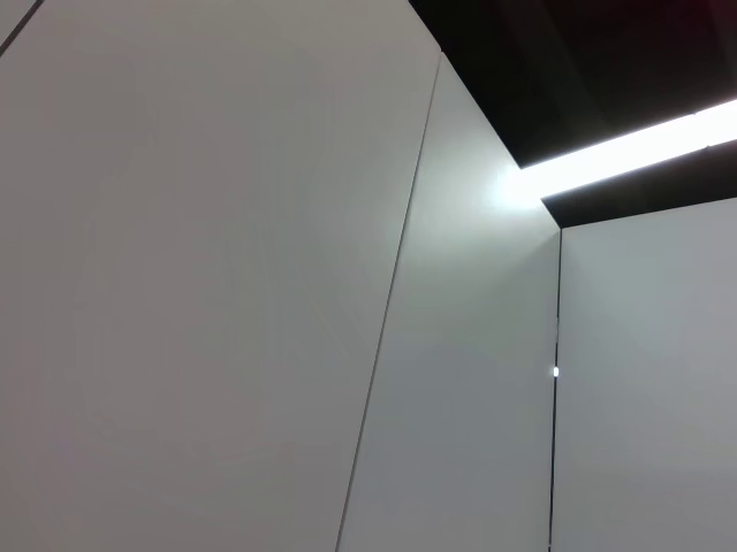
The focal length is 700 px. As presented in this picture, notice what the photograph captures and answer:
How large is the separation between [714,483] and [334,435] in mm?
481

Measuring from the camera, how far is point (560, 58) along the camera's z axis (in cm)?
287.4

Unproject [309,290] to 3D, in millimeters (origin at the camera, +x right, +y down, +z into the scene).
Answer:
(-44, 9, 591)

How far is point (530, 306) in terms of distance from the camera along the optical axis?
97.9cm

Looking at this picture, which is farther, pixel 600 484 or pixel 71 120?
pixel 600 484

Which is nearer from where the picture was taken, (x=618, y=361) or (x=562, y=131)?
(x=618, y=361)

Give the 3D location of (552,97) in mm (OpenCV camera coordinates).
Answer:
(834, -797, 3080)

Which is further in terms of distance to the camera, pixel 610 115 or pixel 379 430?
pixel 610 115

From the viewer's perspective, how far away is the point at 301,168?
2.026 feet

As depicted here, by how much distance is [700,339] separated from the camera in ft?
2.944

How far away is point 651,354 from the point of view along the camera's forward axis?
92.9 cm

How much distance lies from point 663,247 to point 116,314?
0.817 m

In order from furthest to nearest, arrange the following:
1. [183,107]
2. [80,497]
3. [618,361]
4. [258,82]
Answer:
[618,361] > [258,82] > [183,107] > [80,497]

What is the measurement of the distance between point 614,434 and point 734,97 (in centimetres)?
251.5

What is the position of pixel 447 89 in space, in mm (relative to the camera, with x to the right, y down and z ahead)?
(111, -245, 903)

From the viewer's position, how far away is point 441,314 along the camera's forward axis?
765 mm

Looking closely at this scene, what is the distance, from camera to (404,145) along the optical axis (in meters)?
0.779

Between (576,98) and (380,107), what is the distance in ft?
8.367

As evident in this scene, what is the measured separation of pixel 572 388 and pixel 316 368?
1.715ft

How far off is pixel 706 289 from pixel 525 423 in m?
0.303

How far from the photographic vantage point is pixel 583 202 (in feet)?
11.273

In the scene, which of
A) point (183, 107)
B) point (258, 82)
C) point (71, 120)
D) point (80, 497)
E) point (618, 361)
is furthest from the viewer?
point (618, 361)

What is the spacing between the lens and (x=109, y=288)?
0.442 metres
